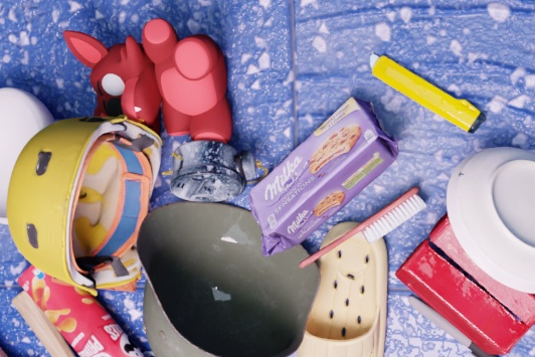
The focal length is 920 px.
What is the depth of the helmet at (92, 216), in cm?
107.7
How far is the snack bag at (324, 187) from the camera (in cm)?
110.8
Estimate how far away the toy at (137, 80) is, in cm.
113.3
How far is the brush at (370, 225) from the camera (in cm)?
110.4
